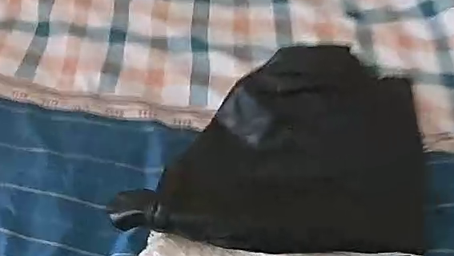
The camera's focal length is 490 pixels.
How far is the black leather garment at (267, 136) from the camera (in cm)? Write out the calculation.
Physical size ≈ 22.0 cm
Endpoints: (267, 62), (267, 251)
Size in pixels = 251 - 62 = 189 px
Distance from the camera = focal length × physical size / size in pixels = 490 × 22.0 / 189 = 57.0 cm
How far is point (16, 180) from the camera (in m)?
0.64
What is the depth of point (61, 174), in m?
0.65
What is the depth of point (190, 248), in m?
0.52
